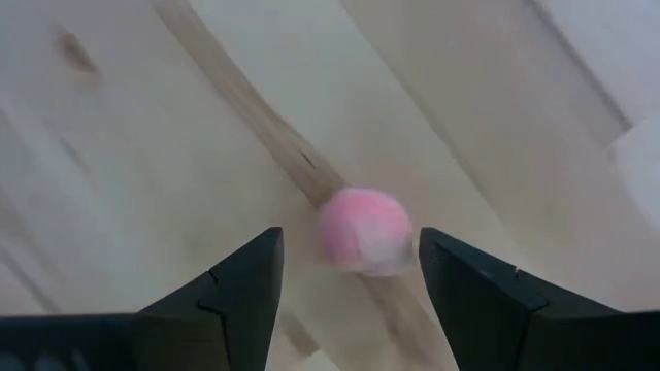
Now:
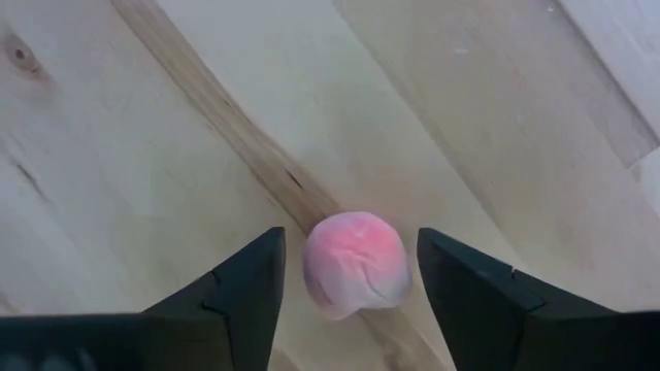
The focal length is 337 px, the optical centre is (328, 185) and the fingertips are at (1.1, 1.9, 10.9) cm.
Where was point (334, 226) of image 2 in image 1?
[343, 204]
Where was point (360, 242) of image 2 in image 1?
[367, 219]
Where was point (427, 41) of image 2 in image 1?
[425, 40]
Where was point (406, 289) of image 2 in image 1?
[405, 254]
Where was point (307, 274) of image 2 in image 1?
[318, 243]
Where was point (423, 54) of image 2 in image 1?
[422, 51]
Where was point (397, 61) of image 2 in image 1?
[398, 56]
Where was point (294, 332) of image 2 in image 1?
[303, 294]
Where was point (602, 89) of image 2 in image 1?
[580, 81]
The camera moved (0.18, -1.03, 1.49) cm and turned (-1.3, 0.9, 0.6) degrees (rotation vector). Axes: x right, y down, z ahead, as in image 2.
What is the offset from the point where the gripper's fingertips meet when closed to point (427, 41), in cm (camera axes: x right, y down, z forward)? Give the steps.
Same point in image 1: (425, 40)
Lens distortion: small, but the shift is too small to rely on once the turn is undone
Estimated depth ≈ 10.6 cm
Right of the camera = (x − centre x) × depth / focal length = (427 − 328) × 10.6 / 337 = 3.1 cm
Down from the camera = (y − centre y) × depth / focal length = (41 − 185) × 10.6 / 337 = -4.5 cm
Offset = (right, down, depth) − fingertips = (3.1, -4.5, 10.6) − (1.1, 1.9, 10.9) = (2.0, -6.4, -0.3) cm
Between the fingers? no
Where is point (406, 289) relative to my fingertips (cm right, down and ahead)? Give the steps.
Same point in image 1: (405, 254)
Lens distortion: small
With the camera's turn undone = (405, 254) rotated by (1.3, -0.9, -0.6) degrees = (400, 245)
Shift in y = 245 − 289 = -44 px
Pixels from centre = 245 − 185 = 60 px
Depth = (focal length × move down − pixels from centre × move ahead) / shift = (337 × (-1.03) − 60 × 1.49) / (-44) = (-347.11 − 89.4) / (-44) = -436.51 / (-44) = 9.9 cm
Right of the camera = (x − centre x) × depth / focal length = (406 − 328) × 9.9 / 337 = 2.3 cm
Down from the camera = (y − centre y) × depth / focal length = (289 − 185) × 9.9 / 337 = 3.1 cm
Offset = (right, down, depth) − fingertips = (2.3, 3.1, 9.9) − (1.1, 1.9, 10.9) = (1.2, 1.2, -1.0) cm
Between the fingers? yes
